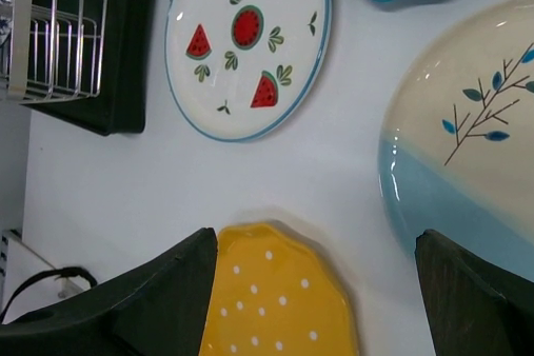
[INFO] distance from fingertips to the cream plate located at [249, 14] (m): 0.300
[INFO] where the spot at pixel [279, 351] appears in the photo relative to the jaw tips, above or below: below
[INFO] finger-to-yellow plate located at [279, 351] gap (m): 0.262
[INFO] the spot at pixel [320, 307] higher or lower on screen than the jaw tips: lower
